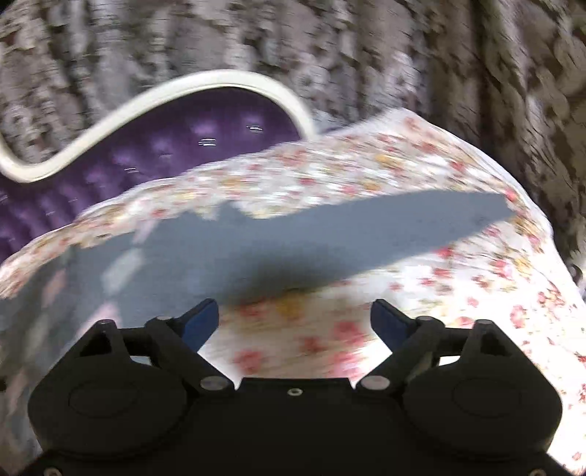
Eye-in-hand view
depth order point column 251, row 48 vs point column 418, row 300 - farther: point column 251, row 48
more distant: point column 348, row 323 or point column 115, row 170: point column 115, row 170
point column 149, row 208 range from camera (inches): 16
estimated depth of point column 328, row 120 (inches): 22
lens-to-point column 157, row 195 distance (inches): 17
